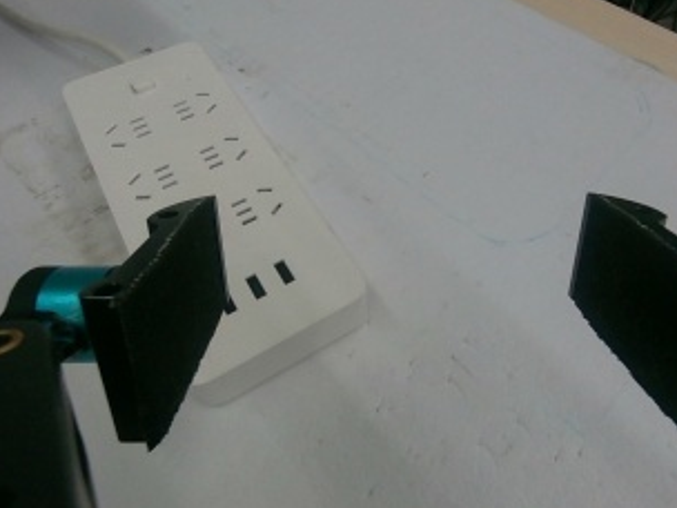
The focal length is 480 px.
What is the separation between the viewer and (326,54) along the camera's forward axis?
0.344m

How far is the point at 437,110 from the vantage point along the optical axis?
31.0 centimetres

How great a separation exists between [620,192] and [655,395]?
0.723ft

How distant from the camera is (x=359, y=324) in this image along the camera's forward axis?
0.746 ft

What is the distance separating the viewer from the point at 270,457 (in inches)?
7.94

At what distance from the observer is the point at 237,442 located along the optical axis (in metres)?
0.206

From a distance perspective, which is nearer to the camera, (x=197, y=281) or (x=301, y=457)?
(x=197, y=281)

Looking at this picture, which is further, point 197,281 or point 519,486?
point 519,486

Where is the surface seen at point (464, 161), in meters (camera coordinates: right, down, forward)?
(0.076, -0.055, 0.287)

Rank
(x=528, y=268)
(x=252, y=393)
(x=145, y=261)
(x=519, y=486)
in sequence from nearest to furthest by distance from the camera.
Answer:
(x=145, y=261) < (x=519, y=486) < (x=252, y=393) < (x=528, y=268)

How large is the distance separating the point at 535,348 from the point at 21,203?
0.943 ft

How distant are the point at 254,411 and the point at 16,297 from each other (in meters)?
0.144

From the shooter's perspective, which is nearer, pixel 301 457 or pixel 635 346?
pixel 635 346

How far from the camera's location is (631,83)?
12.51 inches

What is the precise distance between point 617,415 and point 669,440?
2.2 cm

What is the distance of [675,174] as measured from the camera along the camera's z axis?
0.905 feet

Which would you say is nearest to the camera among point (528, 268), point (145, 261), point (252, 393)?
point (145, 261)

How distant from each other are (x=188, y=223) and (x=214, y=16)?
33.3cm

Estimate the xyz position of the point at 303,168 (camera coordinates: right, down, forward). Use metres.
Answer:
(-0.020, -0.051, 0.288)

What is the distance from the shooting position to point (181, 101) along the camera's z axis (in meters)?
0.277

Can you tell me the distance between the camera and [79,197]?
280 mm

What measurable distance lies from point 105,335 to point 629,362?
0.095 m

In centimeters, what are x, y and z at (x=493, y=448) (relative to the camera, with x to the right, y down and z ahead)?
(6.5, 8.2, 20.1)
